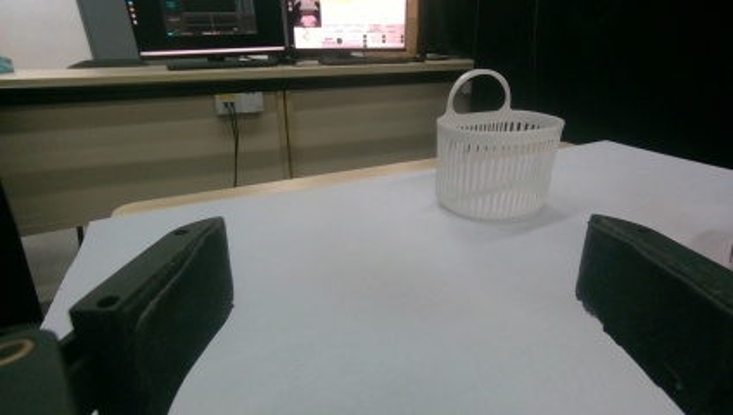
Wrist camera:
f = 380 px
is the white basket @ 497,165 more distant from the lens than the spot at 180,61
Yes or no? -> No
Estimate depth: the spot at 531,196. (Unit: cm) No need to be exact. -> I'd say 39 centimetres.
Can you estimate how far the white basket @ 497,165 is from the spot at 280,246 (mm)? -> Close to 221 millimetres.
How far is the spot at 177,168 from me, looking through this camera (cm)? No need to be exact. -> Approximately 141 centimetres.
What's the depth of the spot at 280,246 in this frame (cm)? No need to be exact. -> 35 centimetres or so.
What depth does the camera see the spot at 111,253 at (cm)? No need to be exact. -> Maybe 34 centimetres.
